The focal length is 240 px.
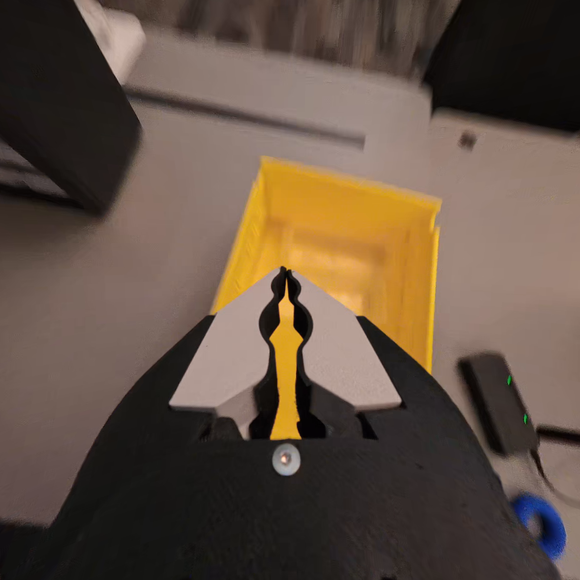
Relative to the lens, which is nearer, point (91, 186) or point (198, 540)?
point (198, 540)

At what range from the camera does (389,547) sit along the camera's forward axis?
0.040 m

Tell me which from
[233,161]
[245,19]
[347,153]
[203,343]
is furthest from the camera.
[245,19]

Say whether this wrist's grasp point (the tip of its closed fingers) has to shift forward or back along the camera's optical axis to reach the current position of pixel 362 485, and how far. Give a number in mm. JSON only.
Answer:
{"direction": "back", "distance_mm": 107}

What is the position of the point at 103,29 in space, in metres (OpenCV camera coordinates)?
(-0.320, -0.449, 0.418)

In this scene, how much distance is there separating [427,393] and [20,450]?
1.349 feet

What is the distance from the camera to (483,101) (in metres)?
0.583

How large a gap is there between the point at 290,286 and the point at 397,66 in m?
2.122

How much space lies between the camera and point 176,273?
33.2 cm

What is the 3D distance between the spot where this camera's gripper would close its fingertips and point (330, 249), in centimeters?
22.1

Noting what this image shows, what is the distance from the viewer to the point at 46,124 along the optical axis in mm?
238

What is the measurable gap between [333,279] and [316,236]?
72mm

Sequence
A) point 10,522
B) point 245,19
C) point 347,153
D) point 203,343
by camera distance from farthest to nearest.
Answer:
point 245,19 → point 347,153 → point 10,522 → point 203,343

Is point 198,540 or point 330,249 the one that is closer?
point 198,540

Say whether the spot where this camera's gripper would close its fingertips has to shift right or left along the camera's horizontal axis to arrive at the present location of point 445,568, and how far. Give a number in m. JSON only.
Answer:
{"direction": "right", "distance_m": 0.026}

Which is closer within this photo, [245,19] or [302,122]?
[302,122]

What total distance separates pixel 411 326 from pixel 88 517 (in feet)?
0.903

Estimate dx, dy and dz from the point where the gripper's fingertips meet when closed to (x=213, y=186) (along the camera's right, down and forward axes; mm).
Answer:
(-117, -146, 221)

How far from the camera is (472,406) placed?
348mm

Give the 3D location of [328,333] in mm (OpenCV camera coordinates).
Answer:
(14, 16, 87)

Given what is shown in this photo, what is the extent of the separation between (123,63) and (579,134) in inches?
42.07

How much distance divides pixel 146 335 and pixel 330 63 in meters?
1.937

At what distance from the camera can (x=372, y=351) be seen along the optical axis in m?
0.080

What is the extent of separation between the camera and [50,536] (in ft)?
0.143

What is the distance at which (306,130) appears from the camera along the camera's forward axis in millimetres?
423

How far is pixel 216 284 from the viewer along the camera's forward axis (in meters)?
0.333

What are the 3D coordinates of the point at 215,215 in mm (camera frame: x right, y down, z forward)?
(-111, -110, 361)
